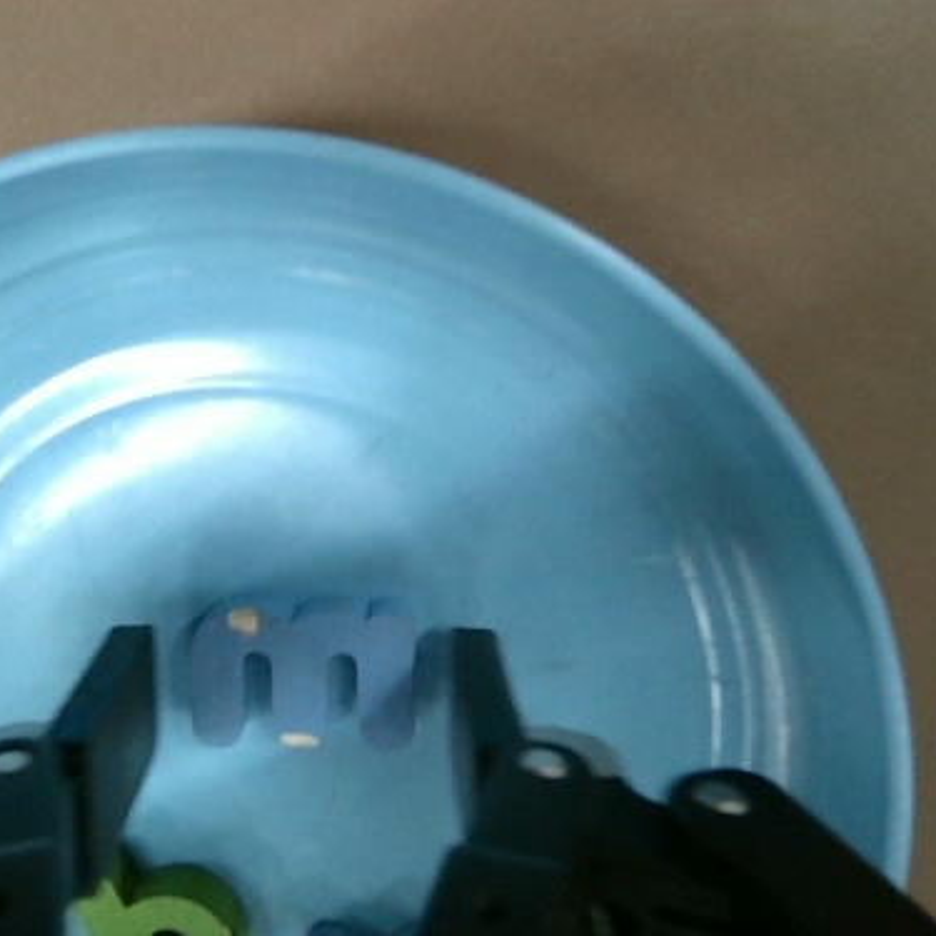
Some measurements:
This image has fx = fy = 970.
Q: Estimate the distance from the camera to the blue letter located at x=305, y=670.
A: It's roughly 0.16 m from the lens.
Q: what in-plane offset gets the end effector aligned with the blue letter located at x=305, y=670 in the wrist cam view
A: 0.00 m to the right and 0.01 m up to line up with the blue letter located at x=305, y=670.
